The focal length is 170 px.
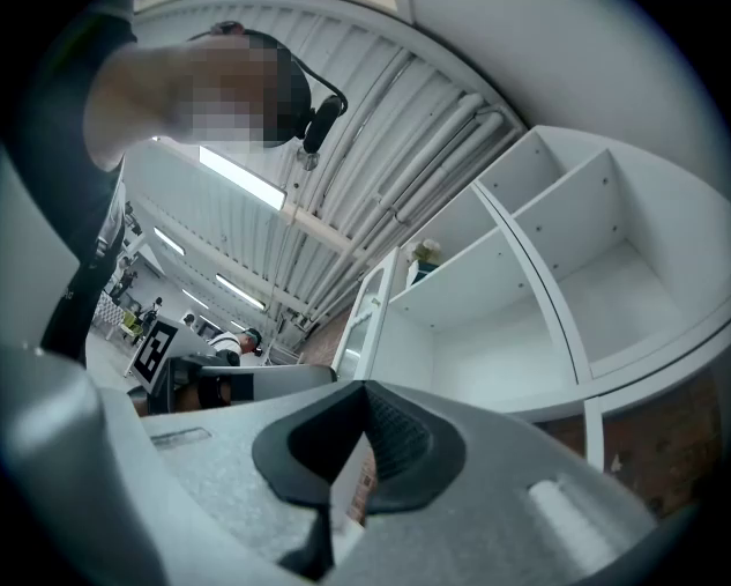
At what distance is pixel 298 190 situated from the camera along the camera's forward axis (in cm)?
172.4

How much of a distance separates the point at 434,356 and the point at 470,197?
1.933 feet

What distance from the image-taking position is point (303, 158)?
107.8 cm

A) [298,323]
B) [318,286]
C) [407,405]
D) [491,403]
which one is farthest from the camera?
[298,323]

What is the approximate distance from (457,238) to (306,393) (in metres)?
0.744

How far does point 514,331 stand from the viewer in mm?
385

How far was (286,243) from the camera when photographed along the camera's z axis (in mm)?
2430

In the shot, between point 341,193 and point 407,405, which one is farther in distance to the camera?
point 341,193

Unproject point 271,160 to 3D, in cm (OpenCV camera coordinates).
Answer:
(-102.3, -144.7, 149.2)

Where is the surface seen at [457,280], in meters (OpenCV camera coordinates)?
(0.245, -0.033, 0.431)

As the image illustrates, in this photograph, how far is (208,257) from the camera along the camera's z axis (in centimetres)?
294.9

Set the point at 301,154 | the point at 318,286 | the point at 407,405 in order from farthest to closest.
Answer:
1. the point at 318,286
2. the point at 301,154
3. the point at 407,405

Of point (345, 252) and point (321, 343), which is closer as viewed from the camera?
point (345, 252)

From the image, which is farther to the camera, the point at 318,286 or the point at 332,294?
the point at 318,286

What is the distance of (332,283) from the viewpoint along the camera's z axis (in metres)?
2.304

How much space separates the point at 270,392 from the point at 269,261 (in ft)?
10.867

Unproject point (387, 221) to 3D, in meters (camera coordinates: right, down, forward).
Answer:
(0.197, -0.642, 1.488)

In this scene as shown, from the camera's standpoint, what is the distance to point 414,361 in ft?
1.764

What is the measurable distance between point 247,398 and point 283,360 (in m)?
3.810

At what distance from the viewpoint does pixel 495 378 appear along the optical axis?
1.198 feet

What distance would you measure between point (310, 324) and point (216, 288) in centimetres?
325.2

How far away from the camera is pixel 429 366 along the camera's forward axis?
56.1 cm

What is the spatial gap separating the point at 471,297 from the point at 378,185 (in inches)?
58.79
